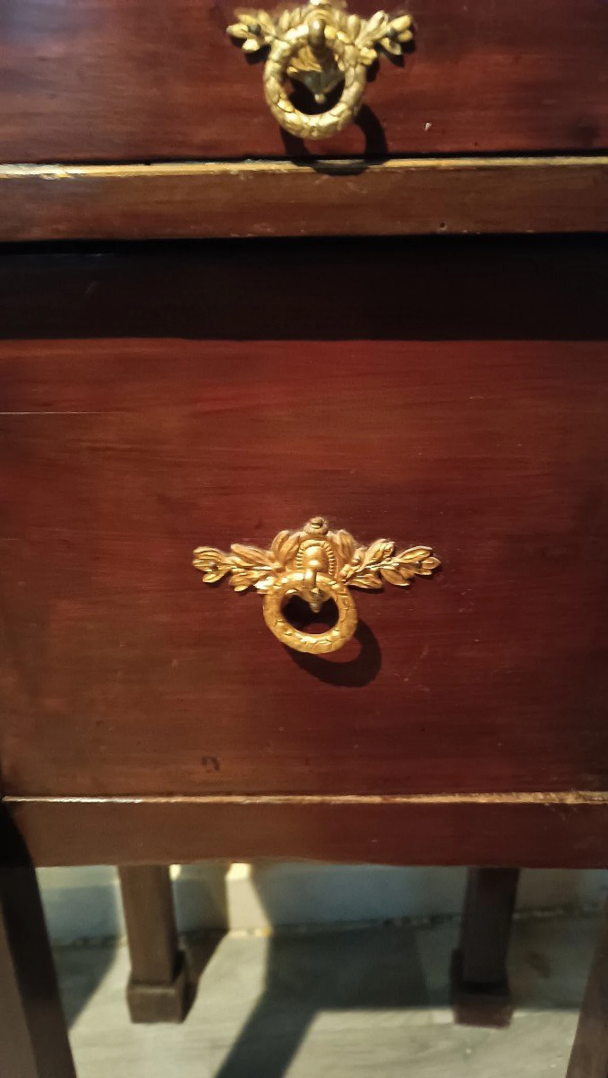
* **object length the gilded leaf ornament at (314, 575):** 0.118m.
* **the gilded leaf ornament at (314, 575) camera range:** 0.594m.
* **the table leg at (484, 949) breadth:** 0.039m.
* **distance the gilded leaf ornament at (314, 575) to the table leg at (484, 949):** 0.496m.
